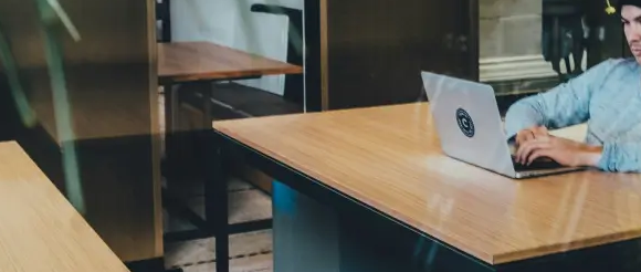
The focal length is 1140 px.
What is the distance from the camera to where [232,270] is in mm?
3239

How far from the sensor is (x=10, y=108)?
266 centimetres

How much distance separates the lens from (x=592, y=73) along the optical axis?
2.37m

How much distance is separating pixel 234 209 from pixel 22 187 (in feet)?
6.99

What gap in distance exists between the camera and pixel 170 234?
3.57 meters

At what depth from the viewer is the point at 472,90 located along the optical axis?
6.02 feet

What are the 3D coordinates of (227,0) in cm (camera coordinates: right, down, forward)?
(-6, -8, 68)

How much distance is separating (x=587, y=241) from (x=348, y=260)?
878 mm

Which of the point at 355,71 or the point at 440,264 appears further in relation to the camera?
the point at 355,71

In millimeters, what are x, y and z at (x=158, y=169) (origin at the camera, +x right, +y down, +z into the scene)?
(-463, 97, 3280)

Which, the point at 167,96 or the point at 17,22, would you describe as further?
the point at 167,96

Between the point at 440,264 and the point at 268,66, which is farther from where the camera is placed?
the point at 268,66

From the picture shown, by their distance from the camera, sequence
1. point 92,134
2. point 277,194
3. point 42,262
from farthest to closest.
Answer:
1. point 92,134
2. point 277,194
3. point 42,262

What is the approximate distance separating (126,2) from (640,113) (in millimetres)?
1511

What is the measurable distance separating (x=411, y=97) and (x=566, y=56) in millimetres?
994

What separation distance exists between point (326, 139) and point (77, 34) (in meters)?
0.98

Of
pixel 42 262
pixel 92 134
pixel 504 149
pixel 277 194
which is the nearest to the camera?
pixel 42 262

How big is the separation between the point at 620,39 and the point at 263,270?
1905 millimetres

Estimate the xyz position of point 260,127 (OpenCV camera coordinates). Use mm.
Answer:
(-128, -18, 2441)

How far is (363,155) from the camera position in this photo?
82.9 inches

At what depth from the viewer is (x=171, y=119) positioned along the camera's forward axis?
11.6 feet

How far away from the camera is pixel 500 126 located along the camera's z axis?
72.9 inches

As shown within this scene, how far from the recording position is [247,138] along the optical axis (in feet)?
7.61
